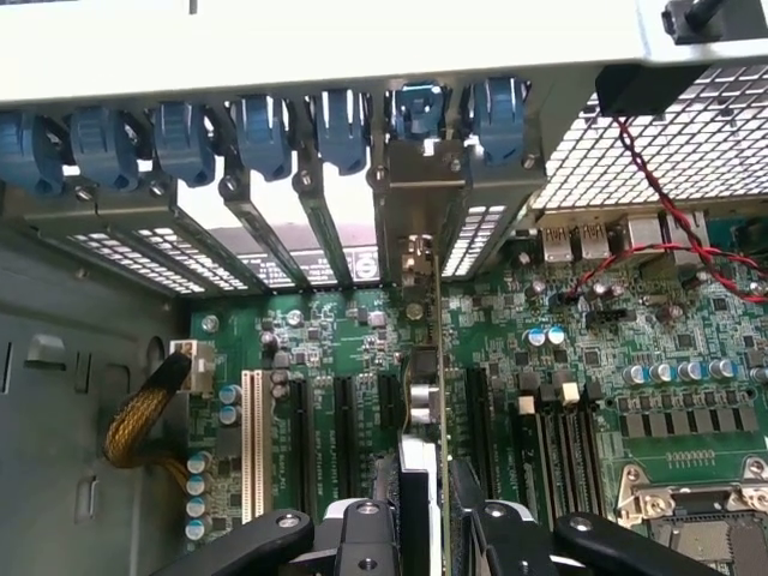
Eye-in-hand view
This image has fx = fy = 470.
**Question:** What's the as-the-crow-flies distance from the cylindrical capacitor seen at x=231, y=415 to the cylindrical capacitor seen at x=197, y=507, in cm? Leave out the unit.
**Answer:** 4.1

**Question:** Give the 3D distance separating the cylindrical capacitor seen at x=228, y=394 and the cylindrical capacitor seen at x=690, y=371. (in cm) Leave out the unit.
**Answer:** 21.5

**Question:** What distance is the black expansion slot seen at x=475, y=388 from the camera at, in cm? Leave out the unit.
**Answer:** 21.8

